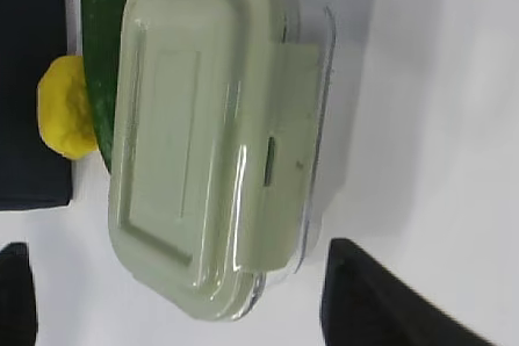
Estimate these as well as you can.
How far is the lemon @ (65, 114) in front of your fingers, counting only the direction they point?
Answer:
0.252m
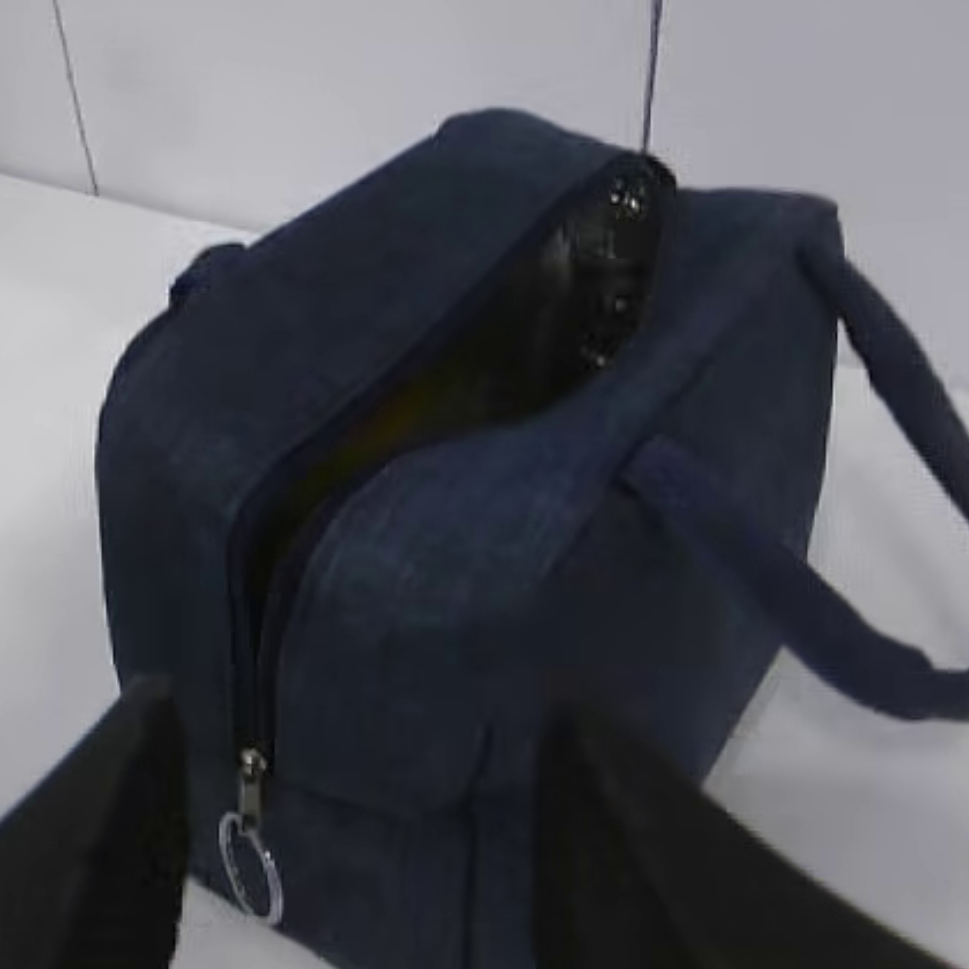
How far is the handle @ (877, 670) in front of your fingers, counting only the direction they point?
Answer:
0.091m
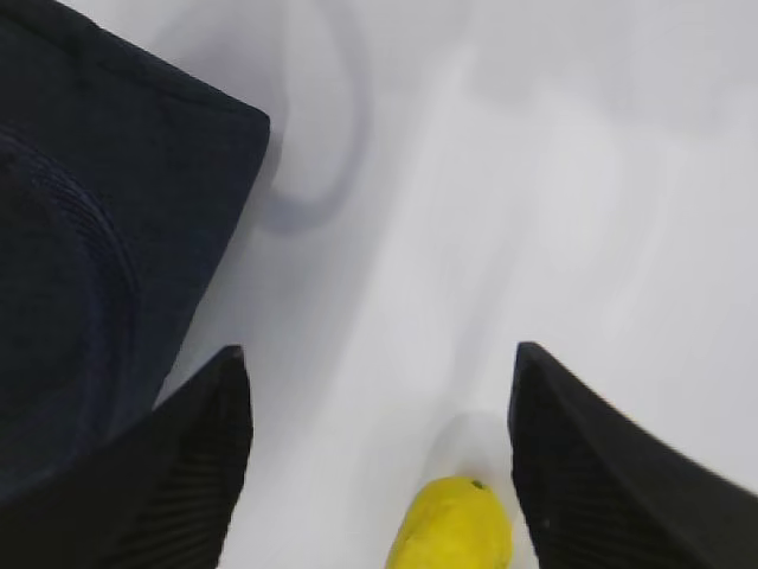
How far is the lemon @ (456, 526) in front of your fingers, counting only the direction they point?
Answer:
0.056m
